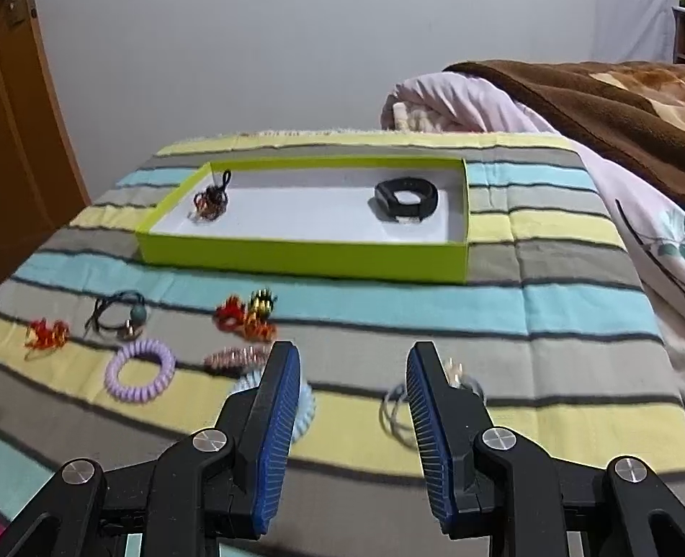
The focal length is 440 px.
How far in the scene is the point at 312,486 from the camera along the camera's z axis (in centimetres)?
20.3

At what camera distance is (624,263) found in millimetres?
301

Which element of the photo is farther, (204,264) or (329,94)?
(329,94)

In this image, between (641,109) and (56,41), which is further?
(56,41)

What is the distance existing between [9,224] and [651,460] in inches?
58.33

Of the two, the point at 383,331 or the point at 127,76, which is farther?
the point at 127,76

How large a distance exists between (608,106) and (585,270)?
48.9 centimetres

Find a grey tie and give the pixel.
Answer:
[396,406]

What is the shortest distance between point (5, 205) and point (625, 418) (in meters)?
1.441

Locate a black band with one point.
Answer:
(407, 197)

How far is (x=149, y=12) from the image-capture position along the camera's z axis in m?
1.108

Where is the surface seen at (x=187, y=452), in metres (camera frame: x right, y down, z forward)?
(-0.029, 0.033, 0.076)

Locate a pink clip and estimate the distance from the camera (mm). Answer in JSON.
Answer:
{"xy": [238, 357], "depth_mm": 276}

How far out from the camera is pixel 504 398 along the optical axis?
0.230m

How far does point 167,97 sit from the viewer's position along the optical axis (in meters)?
1.286

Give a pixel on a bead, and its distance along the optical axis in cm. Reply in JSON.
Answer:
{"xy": [122, 316], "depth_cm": 32.1}

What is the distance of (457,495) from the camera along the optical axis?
70 millimetres

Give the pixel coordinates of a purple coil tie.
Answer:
(140, 370)

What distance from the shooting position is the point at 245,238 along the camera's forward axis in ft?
1.074

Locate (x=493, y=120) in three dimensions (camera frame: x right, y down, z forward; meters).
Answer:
(0.240, -0.247, 0.642)

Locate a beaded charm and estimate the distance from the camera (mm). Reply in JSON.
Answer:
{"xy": [211, 201], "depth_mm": 421}

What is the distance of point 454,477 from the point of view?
2.88 inches

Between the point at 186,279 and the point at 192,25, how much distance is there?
3.894 ft
